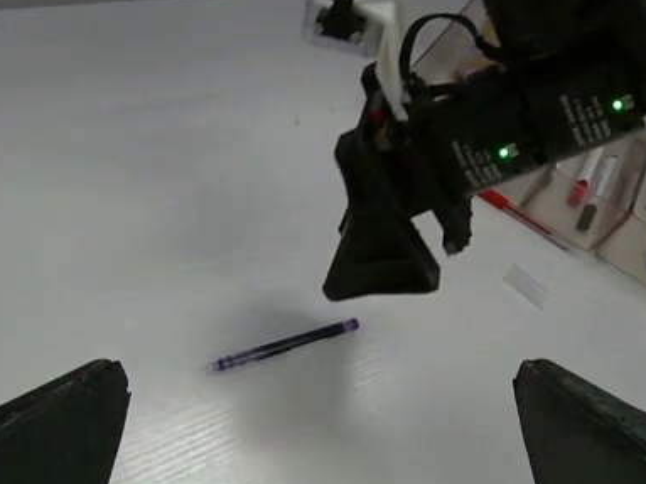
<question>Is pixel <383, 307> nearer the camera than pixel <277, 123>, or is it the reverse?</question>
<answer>Pixel <383, 307></answer>
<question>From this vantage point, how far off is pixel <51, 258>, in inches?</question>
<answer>18.2 inches</answer>
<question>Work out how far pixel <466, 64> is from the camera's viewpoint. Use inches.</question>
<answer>28.0 inches</answer>
